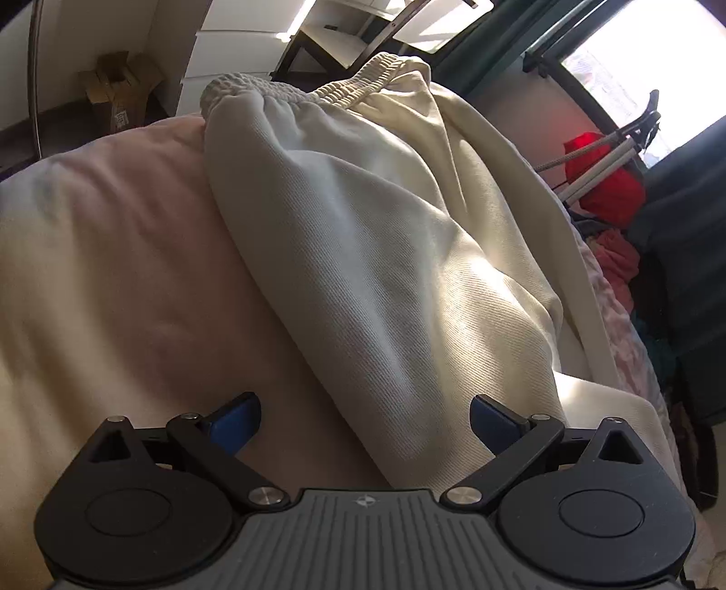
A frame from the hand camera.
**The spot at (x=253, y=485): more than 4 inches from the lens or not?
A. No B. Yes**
A.

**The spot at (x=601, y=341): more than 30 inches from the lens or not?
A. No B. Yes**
A.

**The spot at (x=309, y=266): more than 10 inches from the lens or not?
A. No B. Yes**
A.

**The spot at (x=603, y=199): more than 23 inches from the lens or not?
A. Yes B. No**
A.

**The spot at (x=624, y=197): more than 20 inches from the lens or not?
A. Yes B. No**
A.

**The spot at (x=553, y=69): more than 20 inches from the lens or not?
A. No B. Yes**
B.

